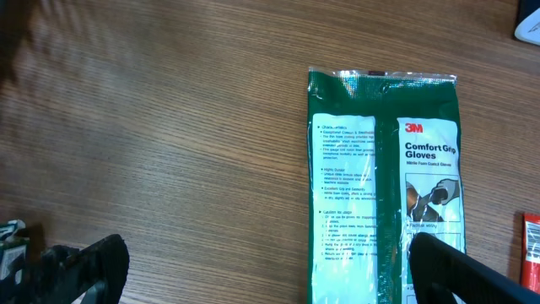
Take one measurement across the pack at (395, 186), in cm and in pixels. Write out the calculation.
Physical size ≈ 12.9 cm
Edge pixels: (310, 186), (461, 186)
Size in the image = 461 − 310 = 151 px
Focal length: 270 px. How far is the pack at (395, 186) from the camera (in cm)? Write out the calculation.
Depth = focal length × physical size / size in the image = 270 × 12.9 / 151 = 23.1 cm
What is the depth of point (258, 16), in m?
0.250
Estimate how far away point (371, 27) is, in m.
0.254
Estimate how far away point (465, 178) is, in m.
0.240
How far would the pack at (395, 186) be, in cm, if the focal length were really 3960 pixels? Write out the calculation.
Depth = focal length × physical size / size in the image = 3960 × 12.9 / 151 = 338.3 cm
